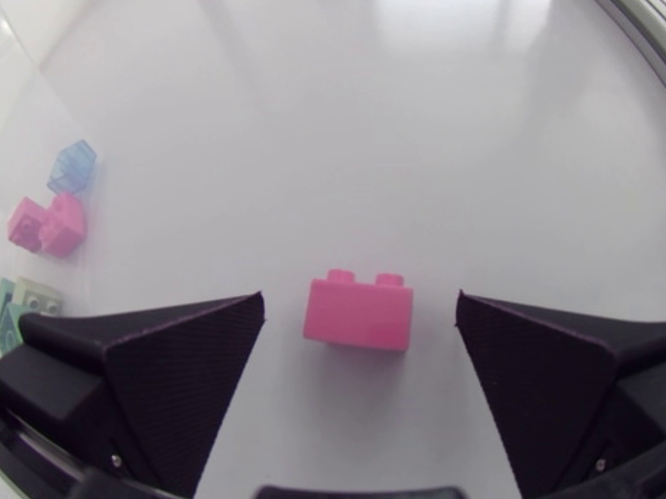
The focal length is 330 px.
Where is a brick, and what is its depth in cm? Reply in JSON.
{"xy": [360, 318], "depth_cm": 9.3}
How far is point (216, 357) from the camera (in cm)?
7.2
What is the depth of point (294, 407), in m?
0.110
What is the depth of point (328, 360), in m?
0.117
